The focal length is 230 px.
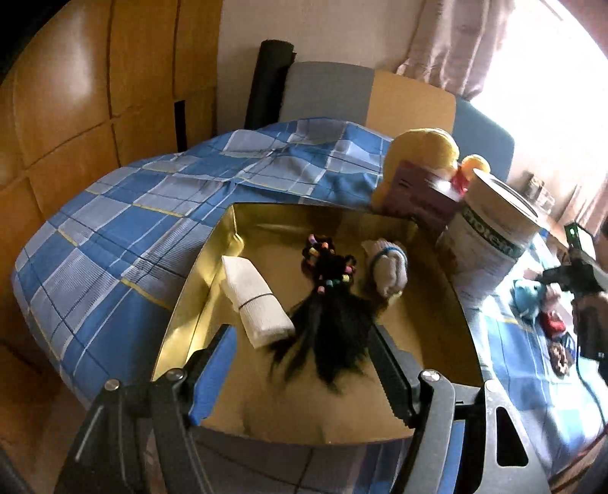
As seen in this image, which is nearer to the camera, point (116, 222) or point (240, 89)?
point (116, 222)

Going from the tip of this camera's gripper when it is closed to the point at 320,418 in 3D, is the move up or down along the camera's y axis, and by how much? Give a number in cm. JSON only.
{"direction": "down", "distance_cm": 9.9}

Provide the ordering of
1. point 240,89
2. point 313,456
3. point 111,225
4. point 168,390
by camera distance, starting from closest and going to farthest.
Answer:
point 168,390 < point 313,456 < point 111,225 < point 240,89

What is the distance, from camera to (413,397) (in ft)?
0.211

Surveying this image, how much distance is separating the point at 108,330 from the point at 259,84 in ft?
3.791

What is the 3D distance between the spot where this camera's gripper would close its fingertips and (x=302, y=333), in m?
0.090

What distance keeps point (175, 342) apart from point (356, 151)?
0.614 m

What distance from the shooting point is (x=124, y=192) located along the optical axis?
43.0 centimetres

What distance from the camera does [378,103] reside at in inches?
29.98

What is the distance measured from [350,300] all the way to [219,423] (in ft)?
0.577

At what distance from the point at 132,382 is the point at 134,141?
3.128 ft

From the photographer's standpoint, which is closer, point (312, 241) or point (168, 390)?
point (168, 390)

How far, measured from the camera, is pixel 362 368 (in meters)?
0.210

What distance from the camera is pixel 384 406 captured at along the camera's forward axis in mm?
182

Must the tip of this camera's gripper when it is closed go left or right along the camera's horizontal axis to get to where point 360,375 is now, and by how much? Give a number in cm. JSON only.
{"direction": "right", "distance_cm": 5.7}

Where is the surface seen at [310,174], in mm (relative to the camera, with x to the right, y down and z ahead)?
(19, -204, 499)

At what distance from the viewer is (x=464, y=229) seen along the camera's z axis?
24.5 centimetres

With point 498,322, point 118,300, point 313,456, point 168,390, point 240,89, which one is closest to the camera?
point 168,390

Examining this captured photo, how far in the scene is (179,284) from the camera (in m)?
0.265

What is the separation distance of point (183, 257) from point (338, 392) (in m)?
0.260

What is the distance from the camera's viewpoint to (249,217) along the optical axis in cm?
33.1

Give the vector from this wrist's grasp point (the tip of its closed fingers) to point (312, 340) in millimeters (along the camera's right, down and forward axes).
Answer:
(10, 37, 83)

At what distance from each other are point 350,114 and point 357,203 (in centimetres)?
64.3

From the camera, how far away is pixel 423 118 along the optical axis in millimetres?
737

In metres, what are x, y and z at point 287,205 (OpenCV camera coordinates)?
(-0.020, -0.084, 0.318)

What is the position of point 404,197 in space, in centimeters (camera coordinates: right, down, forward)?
(14.7, -9.7, 30.0)

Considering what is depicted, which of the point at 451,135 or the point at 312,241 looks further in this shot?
the point at 451,135
